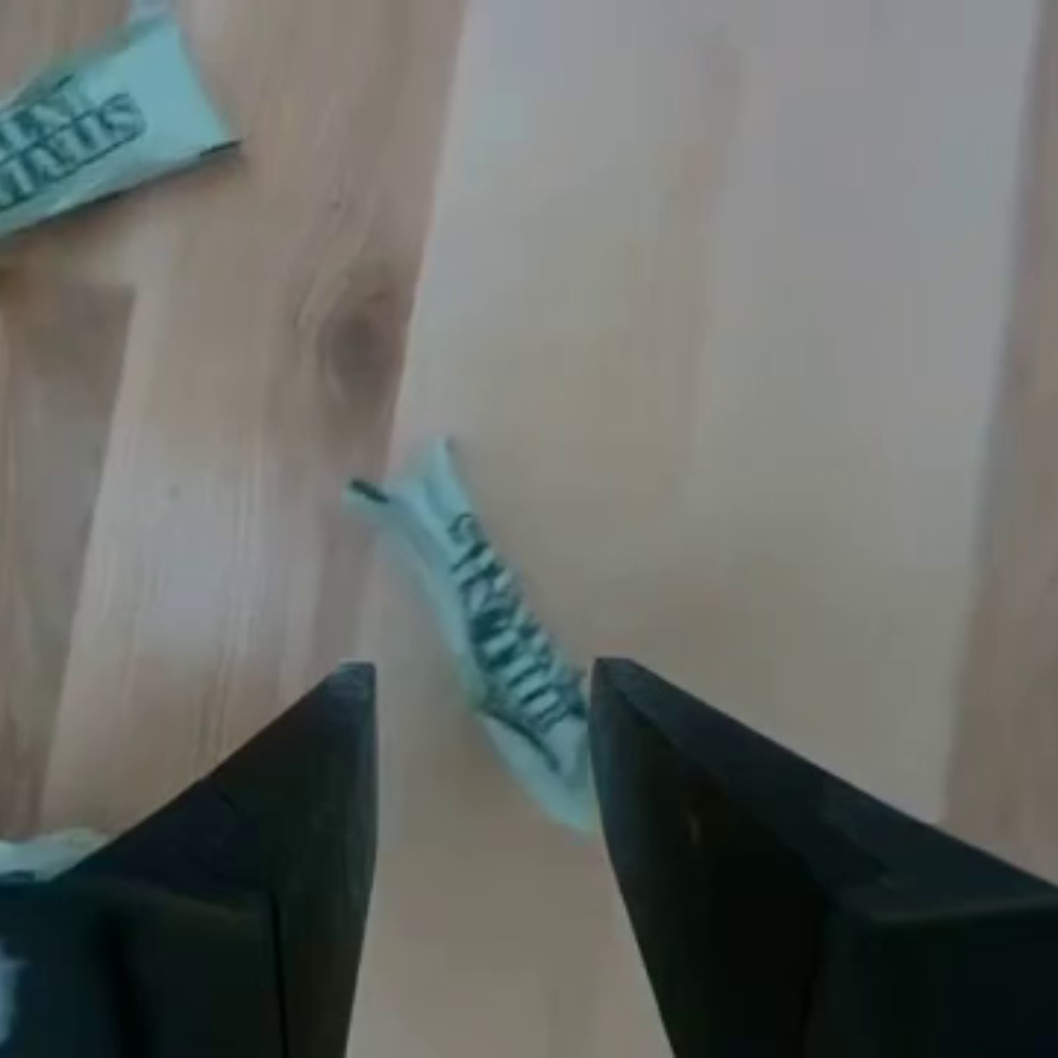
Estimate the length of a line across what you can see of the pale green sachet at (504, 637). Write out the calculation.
Physical size ≈ 1.3 cm
Opposite edges: (456, 665), (535, 620)
Size in pixels = √((535 − 456)² + (665 − 620)²) = 91 px
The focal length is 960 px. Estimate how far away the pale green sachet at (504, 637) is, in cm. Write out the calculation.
Depth = focal length × physical size ÷ size in pixels = 960 × 1.3 ÷ 91 = 13.7 cm
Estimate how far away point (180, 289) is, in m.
0.149
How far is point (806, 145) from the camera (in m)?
0.145
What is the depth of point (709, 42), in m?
0.148
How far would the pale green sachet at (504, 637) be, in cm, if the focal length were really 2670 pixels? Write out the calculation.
Depth = focal length × physical size ÷ size in pixels = 2670 × 1.3 ÷ 91 = 38.1 cm
